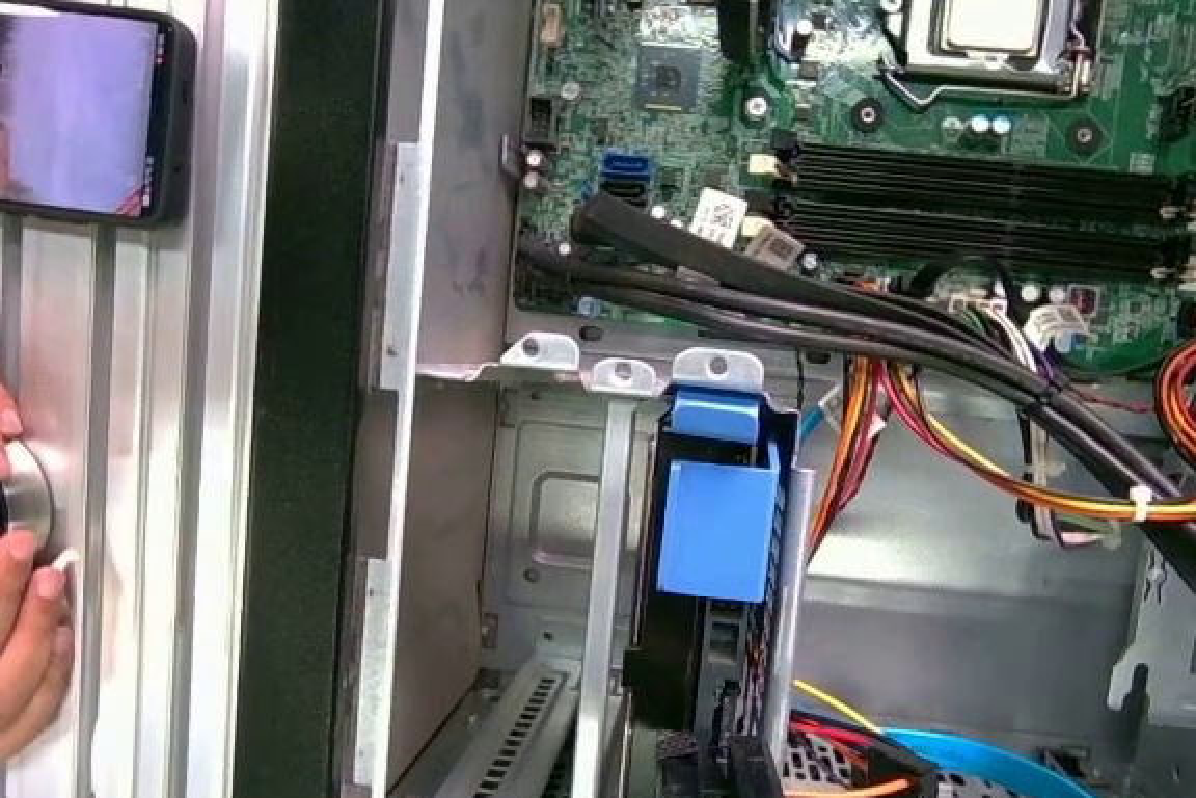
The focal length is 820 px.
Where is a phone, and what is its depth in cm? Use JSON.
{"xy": [84, 109], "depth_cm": 31.1}
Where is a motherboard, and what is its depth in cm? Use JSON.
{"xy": [871, 57], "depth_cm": 28.9}
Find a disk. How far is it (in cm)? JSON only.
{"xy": [717, 503], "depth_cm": 16.1}
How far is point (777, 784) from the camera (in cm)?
13.2
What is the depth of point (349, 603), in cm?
15.3
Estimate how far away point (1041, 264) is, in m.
0.285
